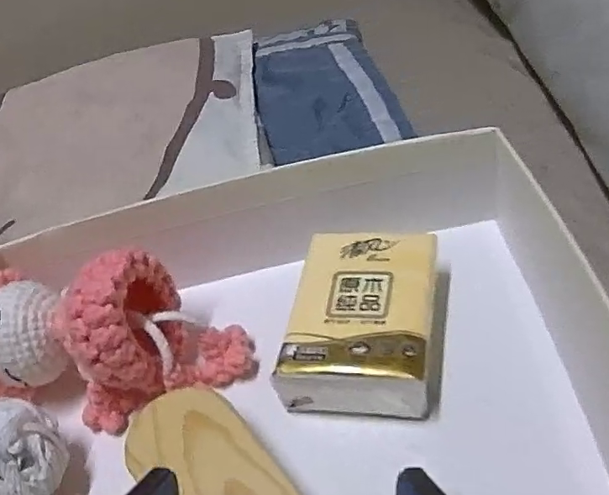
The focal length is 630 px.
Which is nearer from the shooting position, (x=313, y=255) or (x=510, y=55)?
(x=313, y=255)

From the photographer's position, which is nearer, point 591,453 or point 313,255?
point 591,453

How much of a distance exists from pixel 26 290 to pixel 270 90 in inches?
8.04

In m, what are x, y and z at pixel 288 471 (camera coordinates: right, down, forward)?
(-0.005, 0.077, 0.206)

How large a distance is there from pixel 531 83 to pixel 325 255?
23.8 centimetres

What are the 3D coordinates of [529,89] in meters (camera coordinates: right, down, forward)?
(0.149, -0.108, 0.388)

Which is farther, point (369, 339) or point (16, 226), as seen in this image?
point (16, 226)

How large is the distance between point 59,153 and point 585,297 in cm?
31.9

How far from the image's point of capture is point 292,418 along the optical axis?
222 millimetres

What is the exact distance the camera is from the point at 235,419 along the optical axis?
200mm

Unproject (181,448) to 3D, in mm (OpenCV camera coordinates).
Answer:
(-41, 66, 196)

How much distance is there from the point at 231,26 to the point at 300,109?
20.5cm

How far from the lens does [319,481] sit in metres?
0.202

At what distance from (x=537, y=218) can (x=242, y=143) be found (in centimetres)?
16.9

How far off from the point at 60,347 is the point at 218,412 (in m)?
0.076

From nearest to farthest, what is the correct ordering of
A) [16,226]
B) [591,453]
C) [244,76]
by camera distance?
[591,453] → [16,226] → [244,76]

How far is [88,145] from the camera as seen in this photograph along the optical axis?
14.65 inches

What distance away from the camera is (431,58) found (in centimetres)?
43.3

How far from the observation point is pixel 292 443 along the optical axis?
0.703 feet

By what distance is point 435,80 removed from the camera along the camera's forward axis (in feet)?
1.345

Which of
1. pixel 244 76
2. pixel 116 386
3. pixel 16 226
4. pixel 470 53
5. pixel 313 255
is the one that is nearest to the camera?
pixel 116 386

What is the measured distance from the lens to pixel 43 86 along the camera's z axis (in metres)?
0.432

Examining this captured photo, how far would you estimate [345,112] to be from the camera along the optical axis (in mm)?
352
